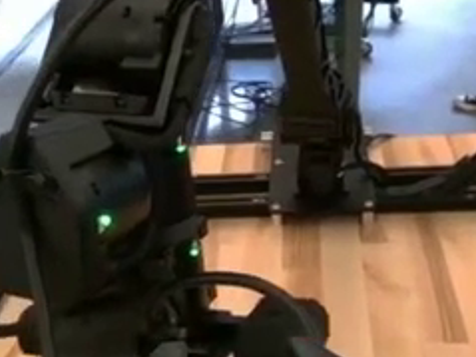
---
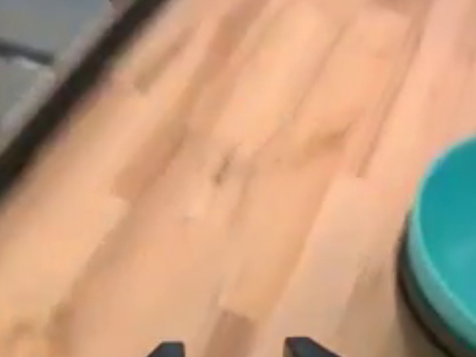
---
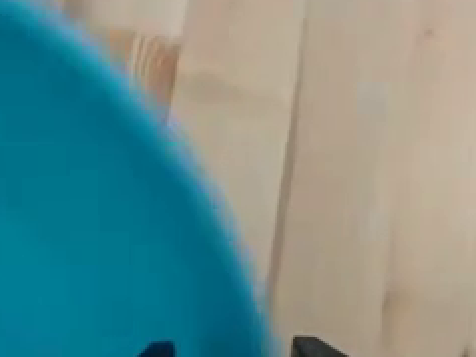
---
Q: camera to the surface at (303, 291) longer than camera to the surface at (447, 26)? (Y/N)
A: N
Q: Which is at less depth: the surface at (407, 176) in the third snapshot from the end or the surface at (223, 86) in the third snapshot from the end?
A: The surface at (407, 176) in the third snapshot from the end
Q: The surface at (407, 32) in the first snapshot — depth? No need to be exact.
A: 402 cm
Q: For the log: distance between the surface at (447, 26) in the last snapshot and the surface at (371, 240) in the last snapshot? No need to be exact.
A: 9 cm
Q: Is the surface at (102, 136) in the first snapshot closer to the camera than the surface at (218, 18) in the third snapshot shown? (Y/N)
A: N
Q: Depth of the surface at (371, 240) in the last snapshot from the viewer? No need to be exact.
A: 24 cm
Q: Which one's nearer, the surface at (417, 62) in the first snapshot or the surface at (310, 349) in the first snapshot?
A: The surface at (310, 349) in the first snapshot
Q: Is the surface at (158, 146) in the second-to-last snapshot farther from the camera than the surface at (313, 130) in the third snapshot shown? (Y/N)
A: Y
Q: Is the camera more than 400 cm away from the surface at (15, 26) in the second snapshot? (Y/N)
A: N
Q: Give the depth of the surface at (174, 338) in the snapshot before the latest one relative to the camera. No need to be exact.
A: 41 cm
